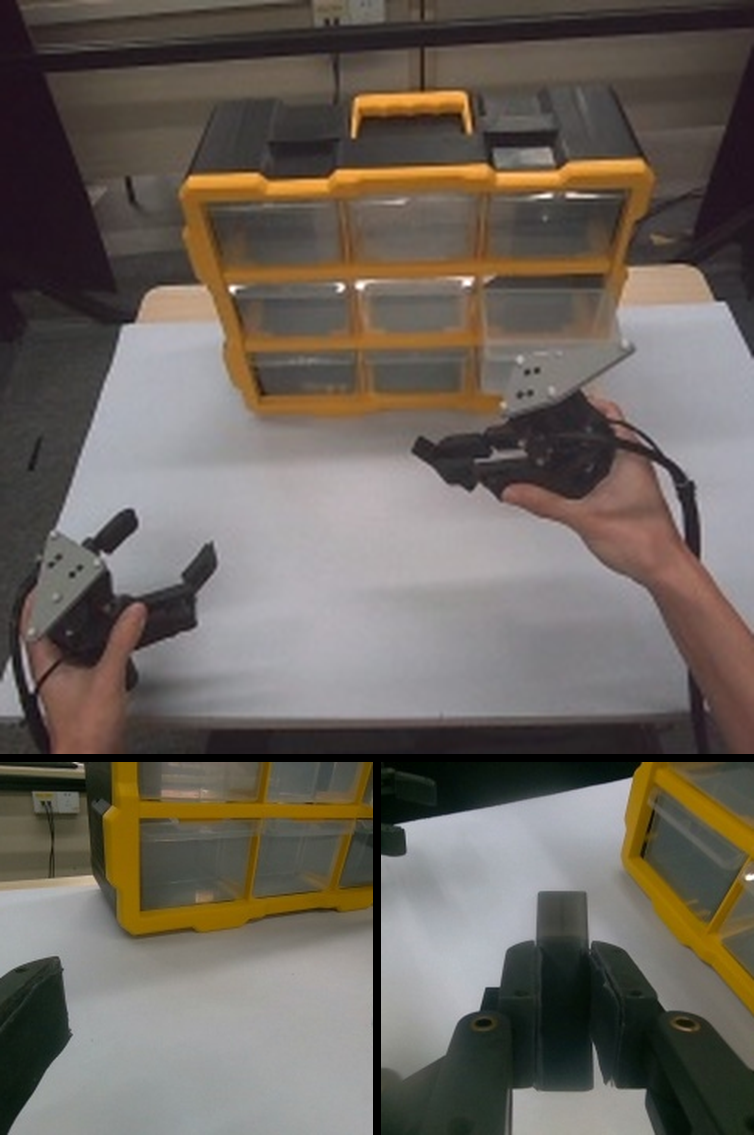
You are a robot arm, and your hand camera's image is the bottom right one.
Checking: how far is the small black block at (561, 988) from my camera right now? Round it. Approximately 10 cm
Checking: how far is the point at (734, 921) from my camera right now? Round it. Approximately 29 cm
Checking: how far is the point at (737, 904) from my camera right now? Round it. Approximately 28 cm
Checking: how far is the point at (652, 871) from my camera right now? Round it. Approximately 37 cm
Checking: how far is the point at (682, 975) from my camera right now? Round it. Approximately 31 cm
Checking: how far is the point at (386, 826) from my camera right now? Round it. Approximately 25 cm
